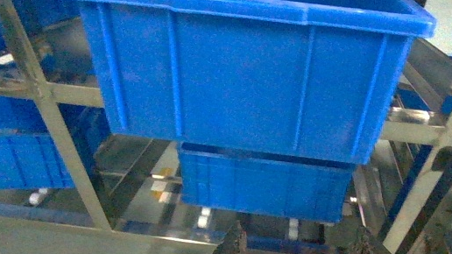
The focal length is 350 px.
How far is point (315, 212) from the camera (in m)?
0.890
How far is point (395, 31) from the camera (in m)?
0.308
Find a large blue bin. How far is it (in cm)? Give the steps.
Pixel: (243, 59)
Opposite edges: (84, 29), (402, 70)
Span in the image = √((402 − 84)² + (70 − 29)²) = 321 px
True span ≈ 32.1 cm
Distance = focal length × true span ÷ span in the image = 350 × 32.1 ÷ 321 = 35.0 cm
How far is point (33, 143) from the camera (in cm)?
84.6
